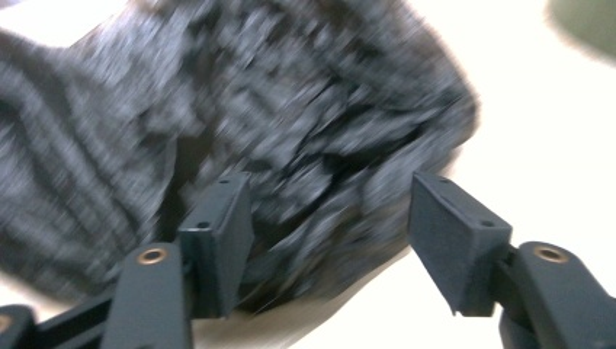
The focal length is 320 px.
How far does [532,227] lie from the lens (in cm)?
17.5

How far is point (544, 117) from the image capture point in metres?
0.224

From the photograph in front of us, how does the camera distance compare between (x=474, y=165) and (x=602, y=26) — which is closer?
(x=474, y=165)

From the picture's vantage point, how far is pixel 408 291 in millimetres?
156

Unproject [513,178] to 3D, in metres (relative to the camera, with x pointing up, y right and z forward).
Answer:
(-0.002, 0.128, 0.195)

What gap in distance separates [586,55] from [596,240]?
179 millimetres

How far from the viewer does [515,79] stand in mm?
250

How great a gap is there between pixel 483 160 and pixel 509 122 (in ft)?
0.146

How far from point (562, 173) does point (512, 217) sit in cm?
5.2

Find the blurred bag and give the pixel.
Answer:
(289, 109)

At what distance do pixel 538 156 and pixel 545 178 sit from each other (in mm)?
18

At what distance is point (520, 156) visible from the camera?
204mm

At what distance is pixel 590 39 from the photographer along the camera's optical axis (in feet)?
0.821

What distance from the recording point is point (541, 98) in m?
0.236

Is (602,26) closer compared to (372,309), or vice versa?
(372,309)

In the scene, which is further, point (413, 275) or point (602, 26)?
point (602, 26)

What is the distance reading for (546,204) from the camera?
0.184m

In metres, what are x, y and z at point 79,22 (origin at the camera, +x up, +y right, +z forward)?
(0.151, -0.227, 0.310)
